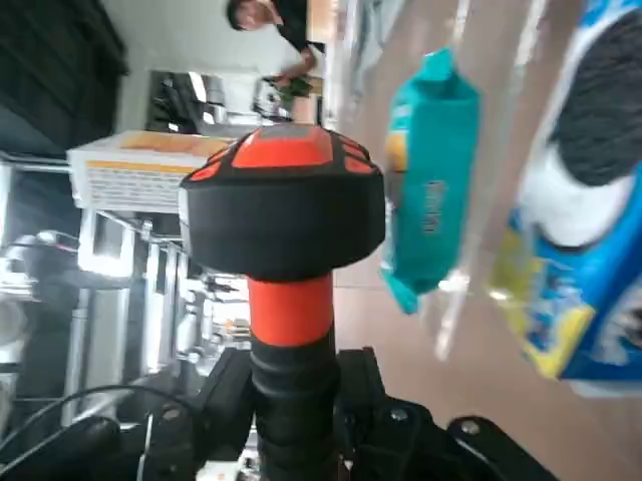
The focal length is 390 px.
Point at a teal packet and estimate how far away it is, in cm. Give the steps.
Position in the image: (431, 140)
Opposite edges: (405, 312), (445, 49)
Size in the image = sqrt((445 - 405)^2 + (312 - 49)^2) = 266 px
Real size ≈ 12.0 cm
Depth = focal length * real size / size in the image = 390 * 12.0 / 266 = 17.6 cm
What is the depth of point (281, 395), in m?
0.113
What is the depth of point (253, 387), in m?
0.121
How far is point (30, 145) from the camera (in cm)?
414.2
